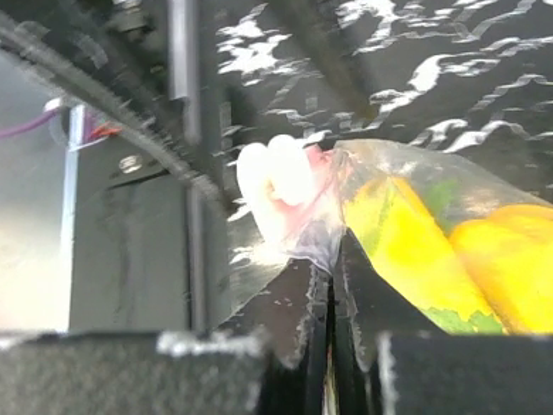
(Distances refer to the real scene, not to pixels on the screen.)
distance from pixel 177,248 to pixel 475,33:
292 millimetres.
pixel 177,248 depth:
470 millimetres.
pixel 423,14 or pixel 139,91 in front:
Pixel 139,91.
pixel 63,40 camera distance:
118 millimetres.
